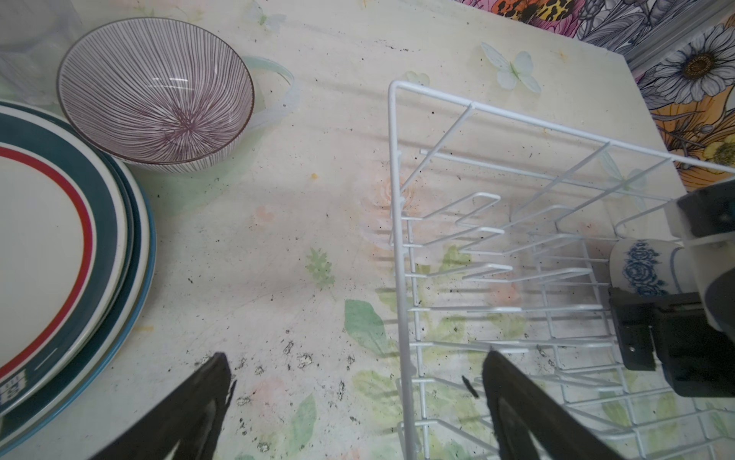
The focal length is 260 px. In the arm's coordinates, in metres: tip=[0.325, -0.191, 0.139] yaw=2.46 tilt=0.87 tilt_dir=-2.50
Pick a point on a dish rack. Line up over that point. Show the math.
Dish rack: at (514, 251)
Where the gripper would land: (310, 347)
Offset right in the image ≈ 0.224 m
Offset up in the image ≈ 0.089 m
Image right, in the arm's axes = (cos(yaw), sin(yaw)) = (cos(2.46), sin(2.46)) = (-0.777, 0.630)
Image up, in the arm's axes = (-sin(yaw), cos(yaw)) = (-0.630, -0.777)
Move = offset right * image right + offset up * image up = 0.224 * (-0.777, 0.630) + 0.089 * (-0.630, -0.777) = (-0.230, 0.072) m
New position = tip + move = (0.325, -0.191) + (-0.230, 0.072) = (0.095, -0.119) m
Length of the move = sqrt((-0.230)^2 + 0.072^2) = 0.241 m
Lined up to begin with (within 0.02 m)? 0.241 >= 0.02, so no
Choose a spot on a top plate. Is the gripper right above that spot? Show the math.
Top plate: at (62, 206)
Where the gripper would land: (310, 347)
Offset right in the image ≈ -0.166 m
Offset up in the image ≈ 0.081 m
Image right, in the arm's axes = (cos(yaw), sin(yaw)) = (cos(2.46), sin(2.46)) = (-0.777, 0.630)
Image up, in the arm's axes = (-sin(yaw), cos(yaw)) = (-0.630, -0.777)
Move = offset right * image right + offset up * image up = -0.166 * (-0.777, 0.630) + 0.081 * (-0.630, -0.777) = (0.078, -0.168) m
New position = tip + move = (0.325, -0.191) + (0.078, -0.168) = (0.403, -0.359) m
Length of the move = sqrt(0.078^2 + (-0.168)^2) = 0.185 m
Lined up (within 0.02 m)? 0.185 >= 0.02, so no
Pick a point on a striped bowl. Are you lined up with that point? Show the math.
Striped bowl: at (154, 85)
Where the gripper would land: (310, 347)
Offset right in the image ≈ -0.140 m
Offset up in the image ≈ 0.184 m
Image right, in the arm's axes = (cos(yaw), sin(yaw)) = (cos(2.46), sin(2.46)) = (-0.777, 0.630)
Image up, in the arm's axes = (-sin(yaw), cos(yaw)) = (-0.630, -0.777)
Move = offset right * image right + offset up * image up = -0.140 * (-0.777, 0.630) + 0.184 * (-0.630, -0.777) = (-0.007, -0.231) m
New position = tip + move = (0.325, -0.191) + (-0.007, -0.231) = (0.318, -0.422) m
Length of the move = sqrt((-0.007)^2 + (-0.231)^2) = 0.231 m
Lined up (within 0.02 m)? 0.231 >= 0.02, so no
